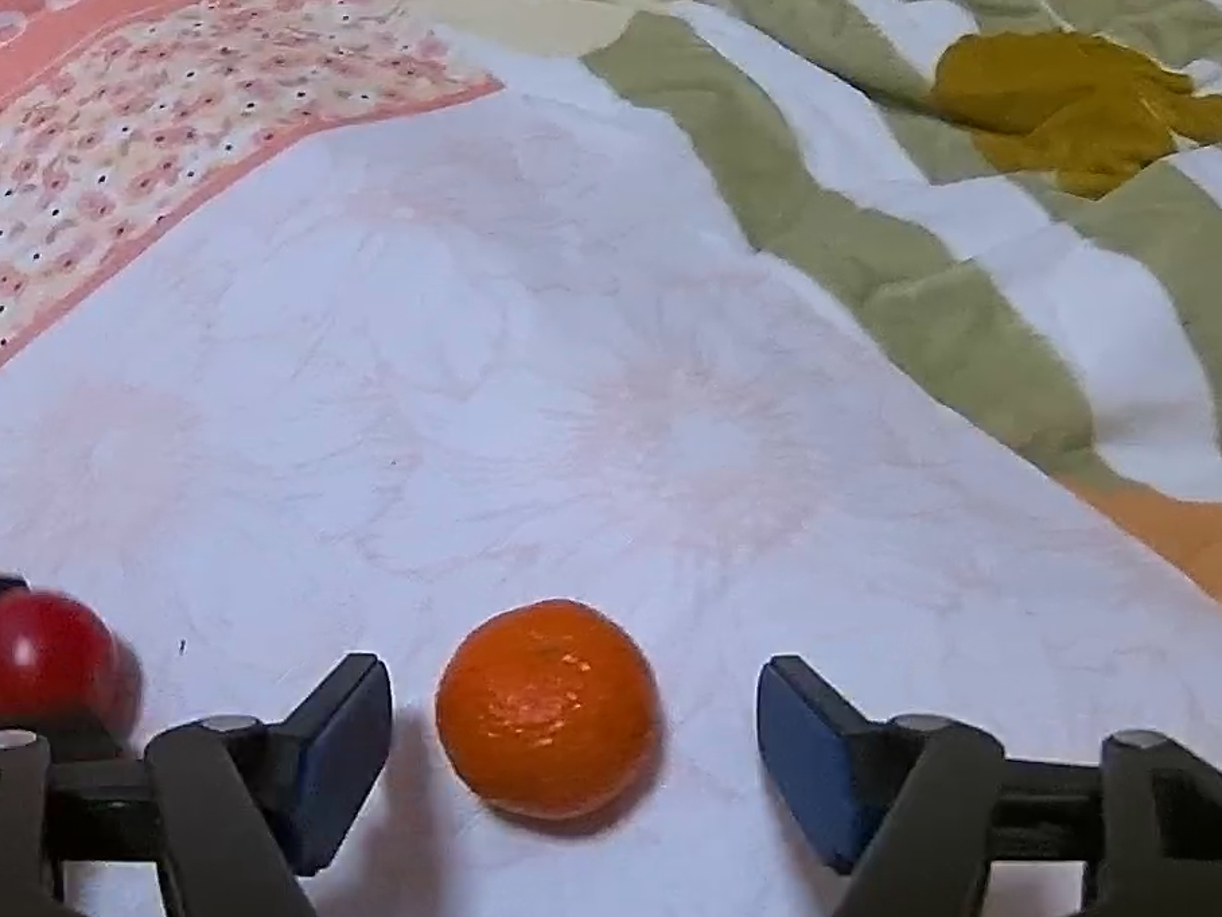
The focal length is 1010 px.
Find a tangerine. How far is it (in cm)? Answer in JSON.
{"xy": [549, 694], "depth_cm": 15.1}
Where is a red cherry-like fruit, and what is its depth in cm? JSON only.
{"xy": [41, 657], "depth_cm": 16.2}
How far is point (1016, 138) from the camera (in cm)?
49.9
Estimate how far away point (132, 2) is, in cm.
32.3
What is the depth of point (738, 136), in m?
0.515
